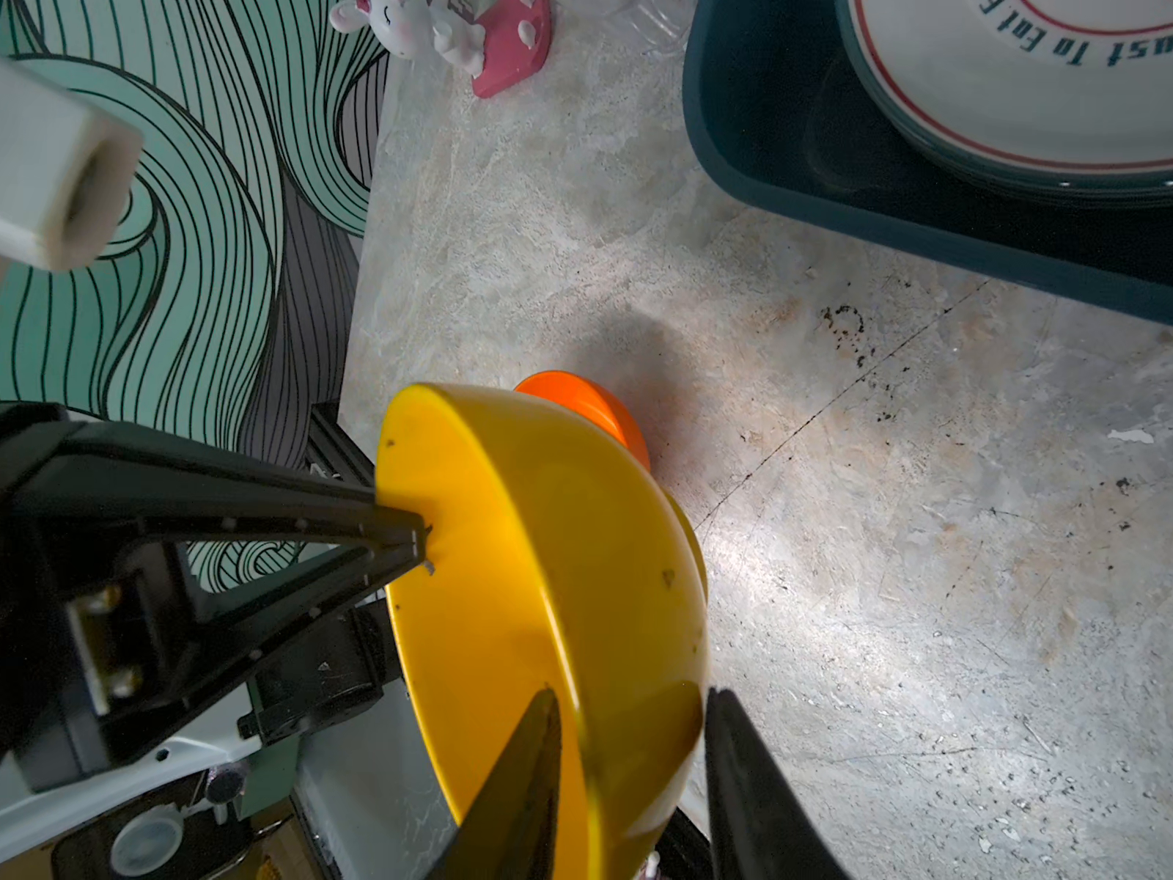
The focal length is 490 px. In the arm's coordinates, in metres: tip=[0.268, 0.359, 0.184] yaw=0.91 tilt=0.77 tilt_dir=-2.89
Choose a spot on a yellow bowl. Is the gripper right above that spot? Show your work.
Yellow bowl: pixel (559, 597)
Going straight down, the gripper lands at: (852, 536)
Offset right in the image ≈ 0.004 m
Offset up in the image ≈ 0.028 m (measured in the arm's xy plane; from this camera angle, the point appears below the landing spot)
Image right, in the arm's axes = (cos(yaw), sin(yaw)) = (cos(0.91), sin(0.91)) = (0.614, 0.790)
Image up, in the arm's axes = (-sin(yaw), cos(yaw)) = (-0.790, 0.614)
Move = offset right × image right + offset up × image up = 0.004 × (0.614, 0.790) + 0.028 × (-0.790, 0.614) = (-0.020, 0.020) m
New position = tip + move = (0.268, 0.359) + (-0.020, 0.020) = (0.248, 0.379) m
Distance to move = √((-0.020)² + 0.020²) = 0.028 m
Lined up (within 0.02 m)? 0.028 ≥ 0.02, so no
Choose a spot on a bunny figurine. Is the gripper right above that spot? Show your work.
Bunny figurine: pixel (441, 31)
Going straight down, the gripper lands at: (852, 536)
Offset right in the image ≈ -0.237 m
Offset up in the image ≈ 0.288 m
Image right, in the arm's axes = (cos(yaw), sin(yaw)) = (cos(0.91), sin(0.91)) = (0.614, 0.790)
Image up, in the arm's axes = (-sin(yaw), cos(yaw)) = (-0.790, 0.614)
Move = offset right × image right + offset up × image up = -0.237 × (0.614, 0.790) + 0.288 × (-0.790, 0.614) = (-0.373, -0.010) m
New position = tip + move = (0.268, 0.359) + (-0.373, -0.010) = (-0.105, 0.349) m
Distance to move = √((-0.373)² + (-0.010)²) = 0.373 m
Lined up (within 0.02 m)? 0.373 ≥ 0.02, so no
